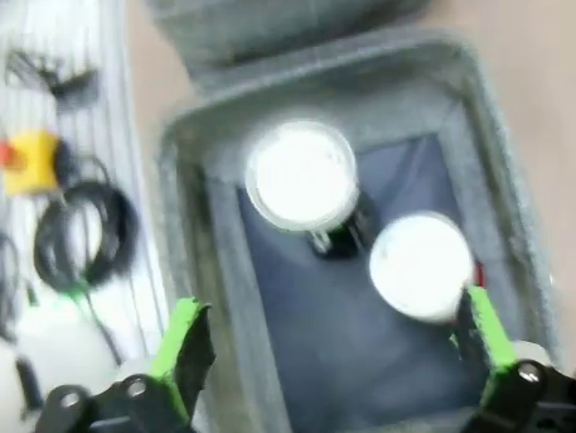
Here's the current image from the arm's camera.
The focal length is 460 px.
Prompt: At what distance from the camera does point (237, 298) appear?
Options: 65.9cm | 233.3cm | 35.0cm | 124.0cm
Response: 35.0cm

Prompt: Which one is more in the foreground, point (43, 94) or point (459, 198)?
Options: point (43, 94) | point (459, 198)
Response: point (459, 198)

Prompt: How far back is point (469, 149) relative to point (517, 383), as seen by the camera?
Options: 35.3cm | 21.8cm
Response: 21.8cm

Prompt: Point (107, 317) from point (469, 149), distance?
Options: 26.9cm | 45.5cm
Response: 45.5cm

Prompt: I'd like the distance from the camera to point (107, 317).
Options: 29.5cm | 53.7cm | 97.9cm | 16.2cm
Response: 53.7cm

Prompt: Depth of point (56, 230) from the viewer?
Options: 56.4cm | 25.9cm
Response: 56.4cm

